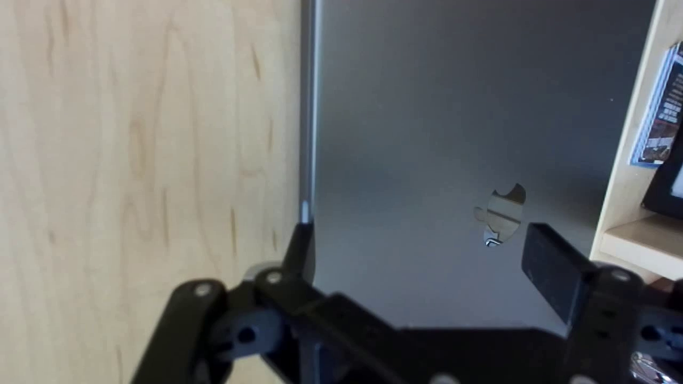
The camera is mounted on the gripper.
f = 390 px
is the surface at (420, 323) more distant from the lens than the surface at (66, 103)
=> yep
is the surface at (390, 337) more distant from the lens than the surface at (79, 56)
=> nope
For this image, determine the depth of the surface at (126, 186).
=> The camera is 13.0cm from the surface at (126, 186).
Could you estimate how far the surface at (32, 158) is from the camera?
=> I'd estimate 11.5cm.
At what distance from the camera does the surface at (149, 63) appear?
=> 12.4cm or so.
